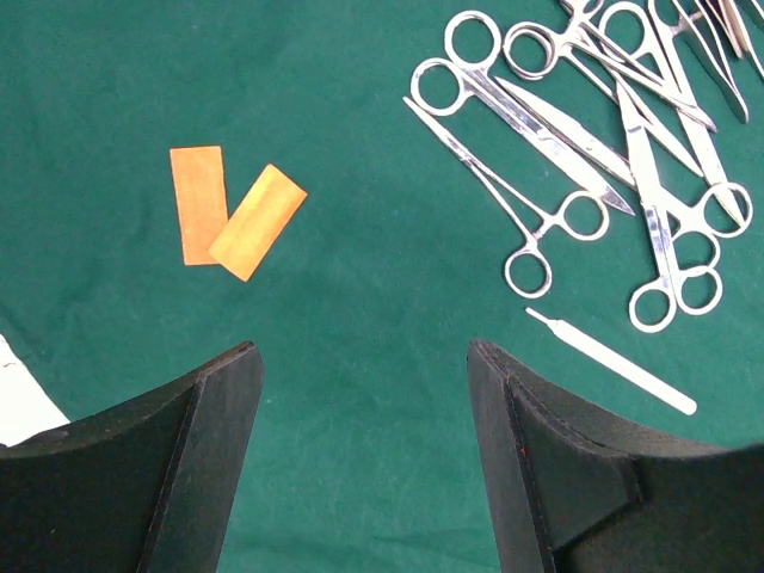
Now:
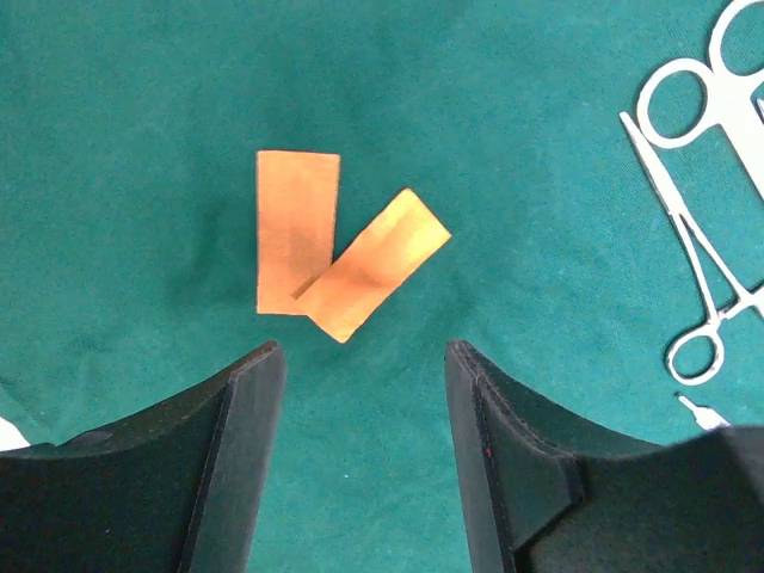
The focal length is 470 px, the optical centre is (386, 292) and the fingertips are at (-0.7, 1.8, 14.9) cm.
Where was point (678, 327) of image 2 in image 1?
[506, 250]
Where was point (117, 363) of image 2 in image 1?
[93, 308]
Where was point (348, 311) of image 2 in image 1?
[246, 257]
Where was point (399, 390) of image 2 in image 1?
[296, 319]
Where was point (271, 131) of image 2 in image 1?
[177, 136]
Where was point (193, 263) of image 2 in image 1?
[138, 231]
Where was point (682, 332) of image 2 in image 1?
[510, 253]
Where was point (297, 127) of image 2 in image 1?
[192, 131]
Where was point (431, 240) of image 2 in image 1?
[293, 199]
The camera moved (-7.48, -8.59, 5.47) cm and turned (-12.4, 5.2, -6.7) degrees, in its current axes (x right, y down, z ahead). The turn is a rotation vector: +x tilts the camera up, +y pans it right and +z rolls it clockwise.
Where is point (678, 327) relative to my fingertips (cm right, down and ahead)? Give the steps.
In image 1: (506, 250)
Lens distortion: small
With the camera's turn undone = (506, 250) rotated by (12.4, -5.2, 6.7) degrees = (475, 158)
Shift in x = 475 - 678 = -203 px
Pixels from centre = 475 - 386 = 89 px
Depth = (focal length * move right - pixels from centre * move ahead) / shift = (470 * (-7.48) - 89 * 5.47) / (-203) = (-3515.6 - 486.83) / (-203) = -4002.43 / (-203) = 19.7 cm
Right of the camera ≈ 12.4 cm
Down from the camera ≈ 1.5 cm
Offset = (right, down, depth) - fingertips = (12.4, 1.5, 19.7) - (-0.7, 1.8, 14.9) = (13.1, -0.3, 4.8) cm
Would the fingertips close on that exact spot? no
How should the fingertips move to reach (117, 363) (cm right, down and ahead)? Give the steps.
In image 1: (93, 308)
Lens distortion: small
With the camera's turn undone = (93, 308) rotated by (12.4, -5.2, 6.7) degrees = (28, 163)
Shift in y = 163 - 363 = -200 px
Pixels from centre = 163 - 292 = -129 px
Depth = (focal length * move down - pixels from centre * move ahead) / shift = (470 * (-8.59) - (-129) * 5.47) / (-200) = (-4037.3 - (-705.63)) / (-200) = -3331.67 / (-200) = 16.7 cm
Right of the camera = (x - centre x) * depth / focal length = (117 - 386) * 16.7 / 470 = -9.6 cm
Down from the camera = (y - centre y) * depth / focal length = (363 - 292) * 16.7 / 470 = 2.5 cm
Offset = (right, down, depth) - fingertips = (-9.6, 2.5, 16.7) - (-0.7, 1.8, 14.9) = (-8.9, 0.7, 1.8) cm
Would the fingertips close on that exact spot? no
